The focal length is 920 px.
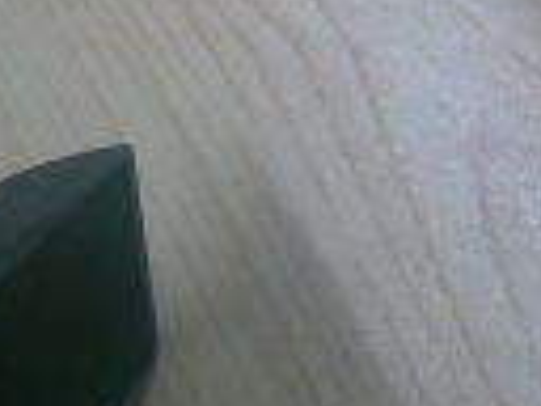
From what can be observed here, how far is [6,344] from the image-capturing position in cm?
7.9

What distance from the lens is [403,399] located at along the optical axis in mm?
124

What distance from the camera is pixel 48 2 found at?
0.165 m

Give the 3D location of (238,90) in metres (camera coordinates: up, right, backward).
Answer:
(0.018, -0.004, -0.149)

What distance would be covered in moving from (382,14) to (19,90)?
0.192ft

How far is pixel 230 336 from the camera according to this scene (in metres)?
0.133

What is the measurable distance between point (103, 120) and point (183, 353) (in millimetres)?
41

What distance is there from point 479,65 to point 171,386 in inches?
2.54

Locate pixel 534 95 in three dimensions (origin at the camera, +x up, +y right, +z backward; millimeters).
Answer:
(16, 40, -136)

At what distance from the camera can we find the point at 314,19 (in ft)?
0.496

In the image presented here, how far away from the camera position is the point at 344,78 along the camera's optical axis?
0.146 m

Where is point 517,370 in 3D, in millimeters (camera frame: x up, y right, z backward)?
(-23, 33, -121)

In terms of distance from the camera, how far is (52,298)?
0.279 ft

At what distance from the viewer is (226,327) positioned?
13.4cm

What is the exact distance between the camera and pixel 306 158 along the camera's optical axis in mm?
141
